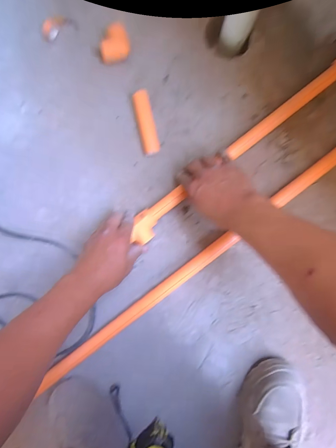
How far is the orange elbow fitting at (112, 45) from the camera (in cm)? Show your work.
Endpoints: (114, 22), (114, 63)
Real size: about 7.1 cm
Apparent size = 63 - 22 = 41 px
Focal length: about 260 px
Depth = focal length * real size / apparent size = 260 * 7.1 / 41 = 45.0 cm
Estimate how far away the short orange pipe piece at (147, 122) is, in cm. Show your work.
Endpoints: (138, 90), (153, 154)
Real size: about 11.9 cm
Apparent size = sqrt((153 - 138)^2 + (154 - 90)^2) = 66 px
Depth = focal length * real size / apparent size = 260 * 11.9 / 66 = 46.9 cm
